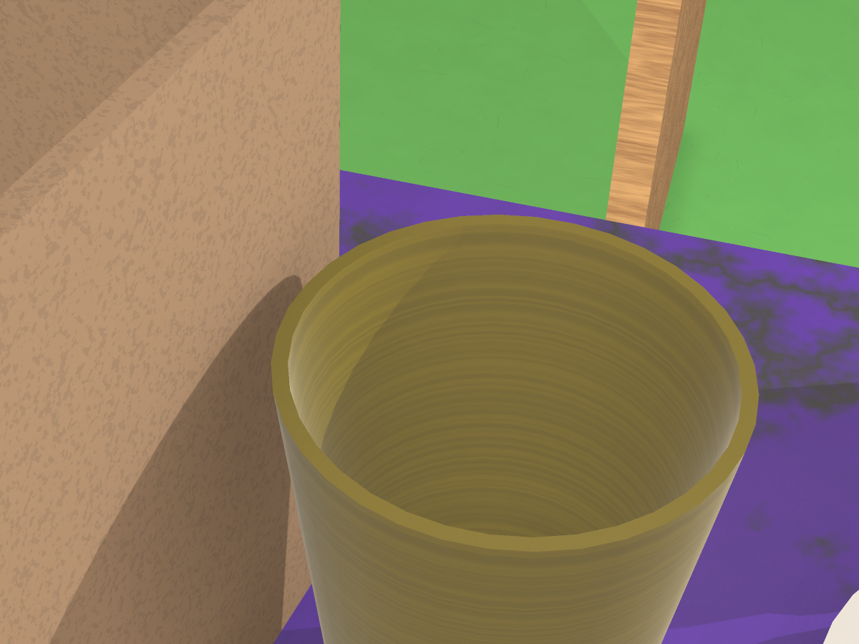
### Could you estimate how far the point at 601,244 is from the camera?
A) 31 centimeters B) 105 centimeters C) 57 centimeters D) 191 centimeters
A

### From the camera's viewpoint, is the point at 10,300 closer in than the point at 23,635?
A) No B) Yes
B

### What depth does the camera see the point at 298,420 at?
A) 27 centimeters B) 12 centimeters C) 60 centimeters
A

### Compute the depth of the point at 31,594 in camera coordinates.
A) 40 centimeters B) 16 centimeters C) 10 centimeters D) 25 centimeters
D

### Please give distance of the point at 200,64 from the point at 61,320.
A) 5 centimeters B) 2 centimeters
A

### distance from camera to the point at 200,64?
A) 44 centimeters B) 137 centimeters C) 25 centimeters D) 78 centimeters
C

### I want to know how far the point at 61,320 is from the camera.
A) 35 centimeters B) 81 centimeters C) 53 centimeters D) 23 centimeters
D

